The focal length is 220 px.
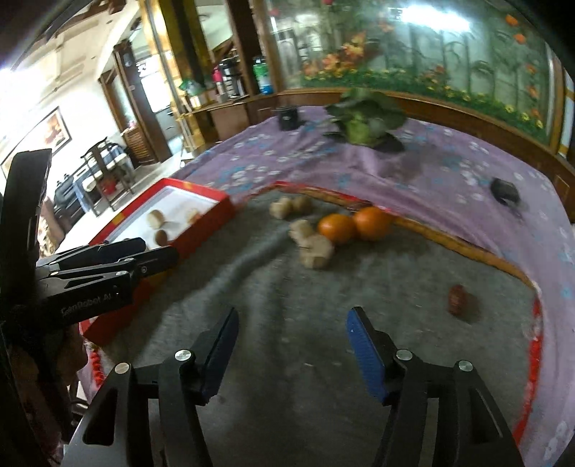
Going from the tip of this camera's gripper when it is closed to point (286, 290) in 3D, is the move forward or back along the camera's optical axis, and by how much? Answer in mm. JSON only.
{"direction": "forward", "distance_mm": 68}

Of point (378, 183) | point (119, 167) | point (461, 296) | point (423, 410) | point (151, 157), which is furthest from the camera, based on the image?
point (151, 157)

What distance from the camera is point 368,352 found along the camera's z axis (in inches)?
3.07

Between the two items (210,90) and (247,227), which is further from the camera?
(210,90)

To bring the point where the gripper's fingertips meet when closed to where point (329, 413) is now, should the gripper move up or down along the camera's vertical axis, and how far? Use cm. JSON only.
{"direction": "down", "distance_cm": 7.2}

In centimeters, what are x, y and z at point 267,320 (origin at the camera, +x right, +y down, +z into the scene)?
(-1.8, 5.4, 17.9)

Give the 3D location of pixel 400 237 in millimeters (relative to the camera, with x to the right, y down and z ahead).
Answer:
(113, -19, 208)

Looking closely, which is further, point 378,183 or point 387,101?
point 387,101

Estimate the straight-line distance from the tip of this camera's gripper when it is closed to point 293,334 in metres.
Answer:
0.047

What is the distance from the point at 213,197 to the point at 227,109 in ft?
4.856

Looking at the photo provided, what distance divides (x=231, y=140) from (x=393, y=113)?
1.303 feet

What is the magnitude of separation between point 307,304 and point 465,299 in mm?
140

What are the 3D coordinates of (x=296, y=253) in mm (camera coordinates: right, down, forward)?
(6, -2, 222)

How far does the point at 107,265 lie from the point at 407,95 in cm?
133.1

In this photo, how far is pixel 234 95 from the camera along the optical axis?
1417 mm

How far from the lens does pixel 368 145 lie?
35.0 cm

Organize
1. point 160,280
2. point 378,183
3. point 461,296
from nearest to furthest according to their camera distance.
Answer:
1. point 461,296
2. point 160,280
3. point 378,183

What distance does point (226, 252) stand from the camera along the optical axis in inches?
9.46

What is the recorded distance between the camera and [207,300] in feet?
0.659

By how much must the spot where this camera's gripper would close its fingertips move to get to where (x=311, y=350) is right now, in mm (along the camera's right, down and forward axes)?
(15, 35, 28)

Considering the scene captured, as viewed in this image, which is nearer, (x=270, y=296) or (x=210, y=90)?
(x=270, y=296)

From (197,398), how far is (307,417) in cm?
10.4

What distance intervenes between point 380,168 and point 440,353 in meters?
0.250

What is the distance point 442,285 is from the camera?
0.544 ft

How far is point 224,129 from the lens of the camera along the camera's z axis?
1533 mm

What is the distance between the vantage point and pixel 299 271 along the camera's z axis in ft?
0.682

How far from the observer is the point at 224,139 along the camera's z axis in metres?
1.616
